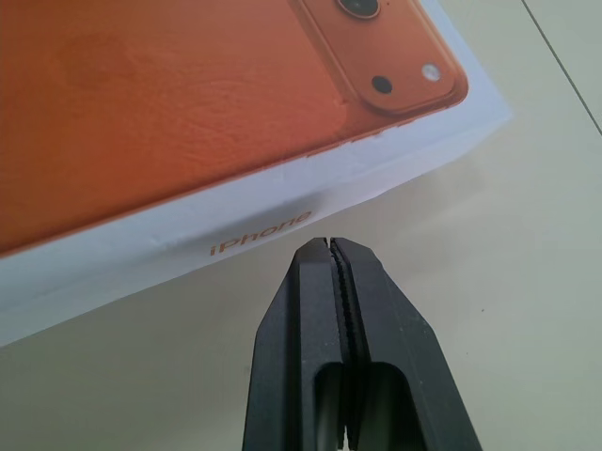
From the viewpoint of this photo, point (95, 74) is 93 mm away.
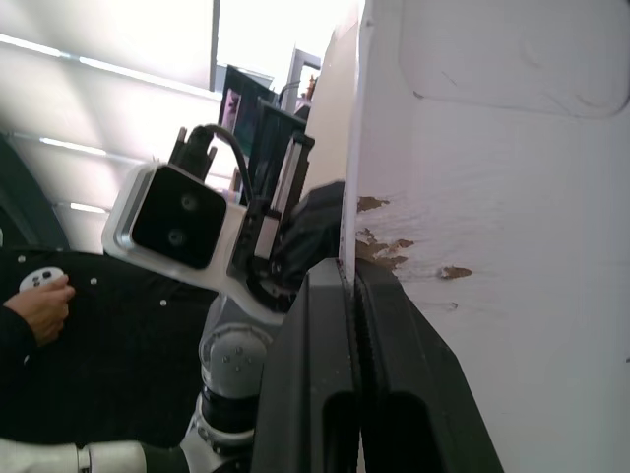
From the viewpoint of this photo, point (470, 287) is 116 mm away.
